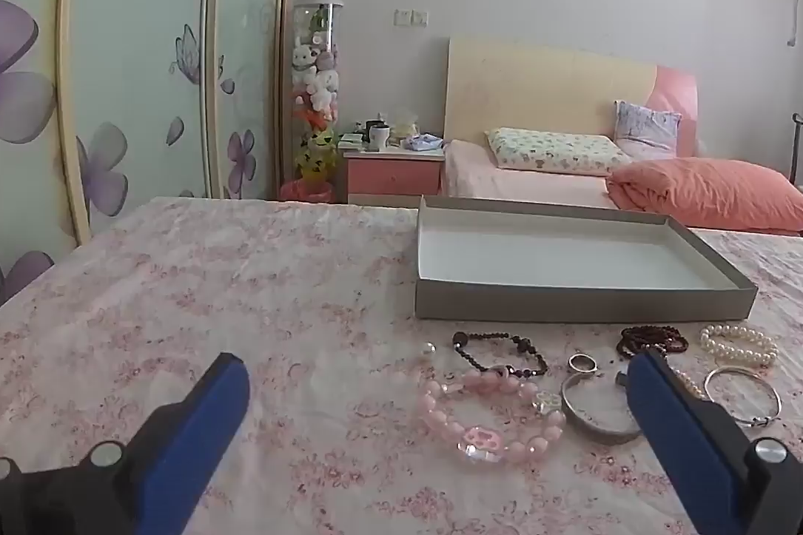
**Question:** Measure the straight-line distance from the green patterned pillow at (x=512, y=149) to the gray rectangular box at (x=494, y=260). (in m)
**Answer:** 1.587 m

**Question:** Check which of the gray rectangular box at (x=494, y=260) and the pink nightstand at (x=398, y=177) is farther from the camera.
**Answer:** the pink nightstand

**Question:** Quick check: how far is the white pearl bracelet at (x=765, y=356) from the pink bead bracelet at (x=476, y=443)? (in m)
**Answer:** 0.263 m

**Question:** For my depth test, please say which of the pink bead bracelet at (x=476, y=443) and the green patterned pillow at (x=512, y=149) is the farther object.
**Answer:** the green patterned pillow

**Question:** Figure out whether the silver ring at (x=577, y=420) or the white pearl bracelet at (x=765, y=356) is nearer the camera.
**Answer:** the silver ring

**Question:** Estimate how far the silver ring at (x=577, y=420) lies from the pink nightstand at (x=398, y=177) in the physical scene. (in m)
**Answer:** 1.902 m

